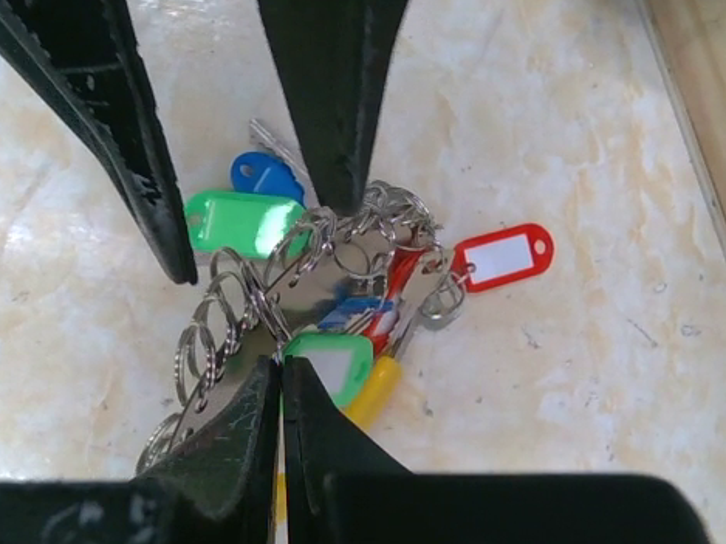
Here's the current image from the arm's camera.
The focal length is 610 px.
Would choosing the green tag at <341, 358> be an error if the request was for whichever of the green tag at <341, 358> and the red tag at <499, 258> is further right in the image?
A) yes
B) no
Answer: A
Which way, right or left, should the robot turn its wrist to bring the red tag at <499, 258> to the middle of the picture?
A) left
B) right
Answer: B
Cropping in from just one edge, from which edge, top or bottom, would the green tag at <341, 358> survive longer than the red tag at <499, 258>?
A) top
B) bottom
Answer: A
